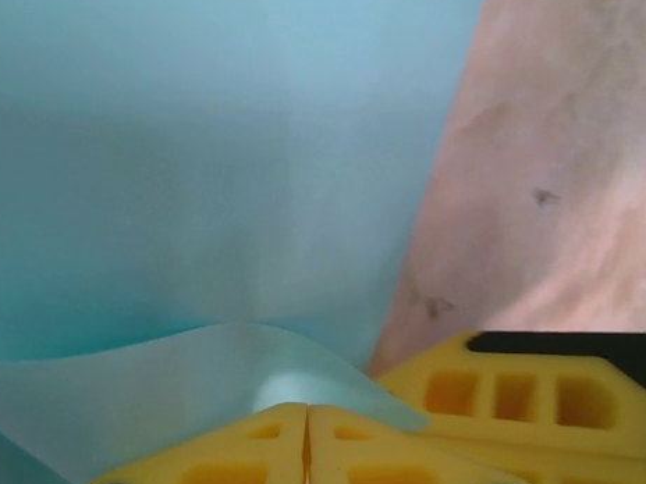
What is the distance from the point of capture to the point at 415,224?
12.3 centimetres

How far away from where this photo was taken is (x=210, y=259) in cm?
8.7

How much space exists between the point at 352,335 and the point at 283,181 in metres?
0.043

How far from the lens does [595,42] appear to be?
0.156 metres

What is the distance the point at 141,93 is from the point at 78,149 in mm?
11

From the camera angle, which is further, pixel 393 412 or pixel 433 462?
pixel 393 412

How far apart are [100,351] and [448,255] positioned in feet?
0.289

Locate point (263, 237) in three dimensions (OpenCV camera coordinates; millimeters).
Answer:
(-10, -1, 93)

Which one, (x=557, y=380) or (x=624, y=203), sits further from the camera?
(x=624, y=203)

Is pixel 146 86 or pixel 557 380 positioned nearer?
pixel 146 86

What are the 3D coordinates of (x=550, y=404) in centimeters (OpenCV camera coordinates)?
(3.9, 2.8, 9.7)

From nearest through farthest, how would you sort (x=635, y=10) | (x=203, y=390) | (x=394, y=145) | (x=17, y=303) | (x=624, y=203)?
(x=17, y=303) → (x=203, y=390) → (x=394, y=145) → (x=635, y=10) → (x=624, y=203)

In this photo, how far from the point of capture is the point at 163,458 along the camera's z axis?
70 millimetres

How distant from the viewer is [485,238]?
0.483 ft

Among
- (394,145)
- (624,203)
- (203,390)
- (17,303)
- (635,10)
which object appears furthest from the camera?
(624,203)

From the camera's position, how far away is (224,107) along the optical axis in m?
0.080

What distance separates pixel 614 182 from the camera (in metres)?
0.201

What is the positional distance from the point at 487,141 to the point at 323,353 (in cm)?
6.7

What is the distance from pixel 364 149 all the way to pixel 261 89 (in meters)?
0.027

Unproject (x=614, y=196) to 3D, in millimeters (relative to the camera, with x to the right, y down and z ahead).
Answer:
(109, -17, 206)

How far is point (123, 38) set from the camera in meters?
0.067

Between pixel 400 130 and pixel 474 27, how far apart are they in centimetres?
2.9

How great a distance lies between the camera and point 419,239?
4.96 inches
